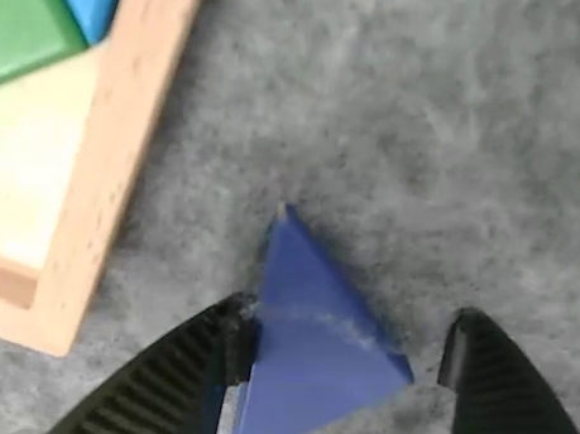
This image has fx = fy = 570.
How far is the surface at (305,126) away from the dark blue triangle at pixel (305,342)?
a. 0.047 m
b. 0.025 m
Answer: a
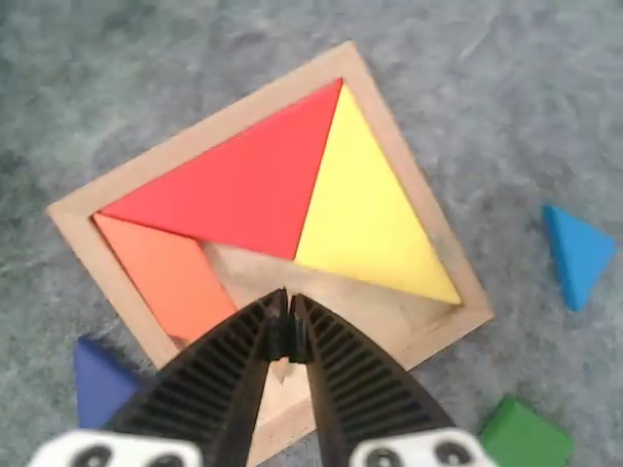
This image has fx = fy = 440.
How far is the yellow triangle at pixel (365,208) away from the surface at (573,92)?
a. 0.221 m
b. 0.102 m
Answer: b
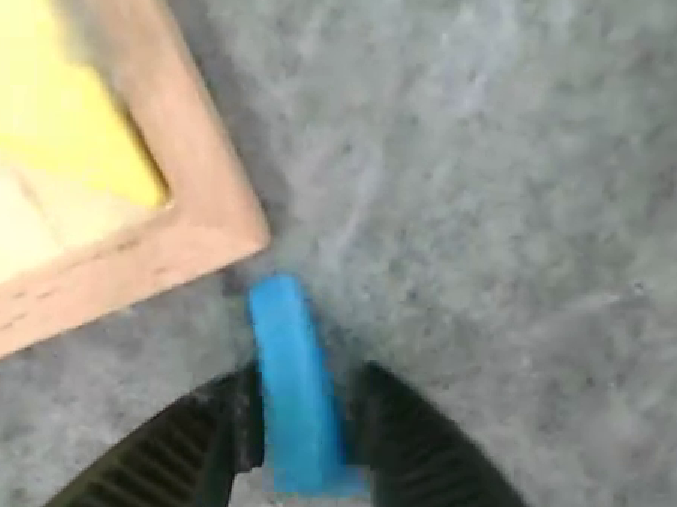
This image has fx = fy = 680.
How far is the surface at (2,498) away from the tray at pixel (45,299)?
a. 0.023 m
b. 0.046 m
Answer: b
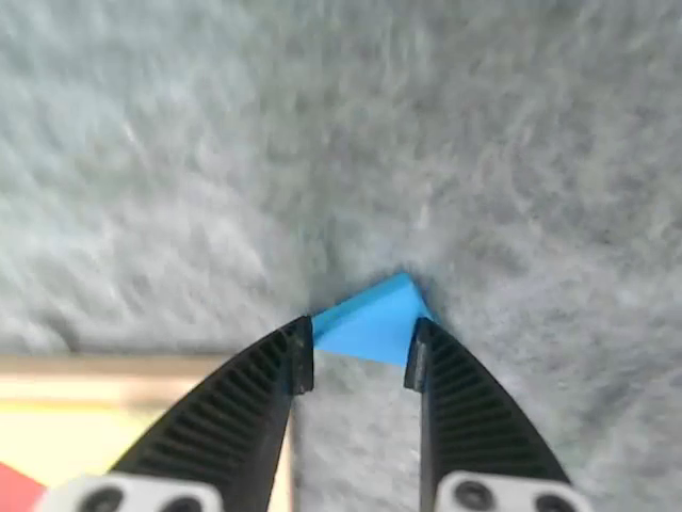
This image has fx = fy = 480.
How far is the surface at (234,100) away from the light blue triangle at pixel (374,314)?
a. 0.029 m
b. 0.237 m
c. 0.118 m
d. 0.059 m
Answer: d
